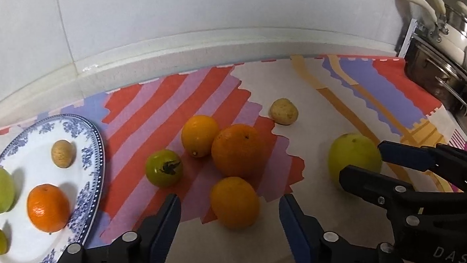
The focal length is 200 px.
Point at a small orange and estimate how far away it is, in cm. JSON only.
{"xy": [235, 199], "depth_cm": 12.6}
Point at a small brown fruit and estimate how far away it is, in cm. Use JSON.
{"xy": [284, 112], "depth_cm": 19.7}
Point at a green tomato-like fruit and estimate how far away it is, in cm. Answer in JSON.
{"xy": [163, 167], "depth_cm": 14.1}
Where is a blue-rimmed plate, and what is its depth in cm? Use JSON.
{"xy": [95, 152], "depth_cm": 16.0}
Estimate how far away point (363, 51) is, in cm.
34.8
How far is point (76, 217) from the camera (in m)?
0.119
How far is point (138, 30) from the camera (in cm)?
20.4
